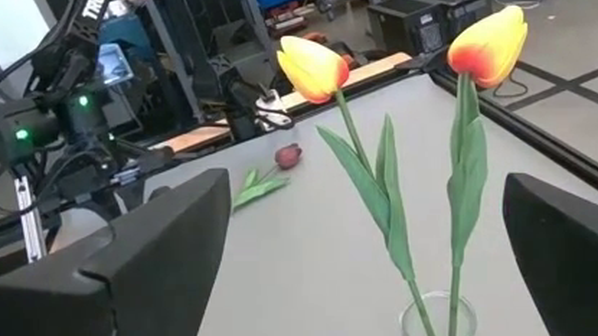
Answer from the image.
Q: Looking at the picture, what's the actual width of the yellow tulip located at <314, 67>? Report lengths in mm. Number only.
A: 30
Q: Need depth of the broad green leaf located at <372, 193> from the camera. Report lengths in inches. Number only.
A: 11.4
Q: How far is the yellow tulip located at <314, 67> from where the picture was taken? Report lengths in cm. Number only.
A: 28.4
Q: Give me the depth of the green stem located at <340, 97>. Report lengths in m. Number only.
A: 0.292
